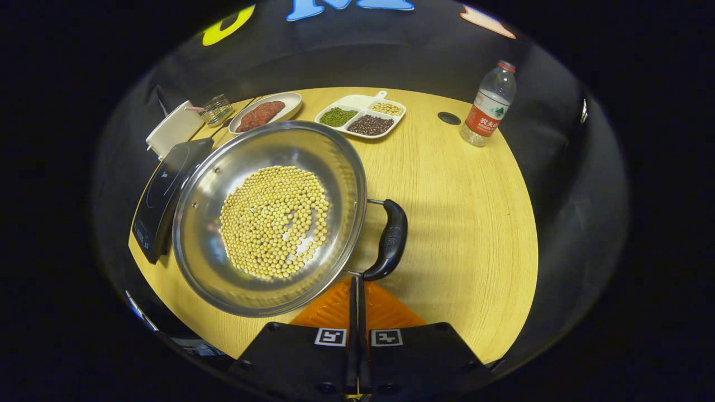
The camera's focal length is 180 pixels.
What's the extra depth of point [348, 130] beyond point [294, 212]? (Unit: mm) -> ~73 mm
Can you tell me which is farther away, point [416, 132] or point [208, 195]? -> point [416, 132]
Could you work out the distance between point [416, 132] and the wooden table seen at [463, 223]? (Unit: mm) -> ~207 mm
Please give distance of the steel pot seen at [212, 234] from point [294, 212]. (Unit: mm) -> ~145 mm
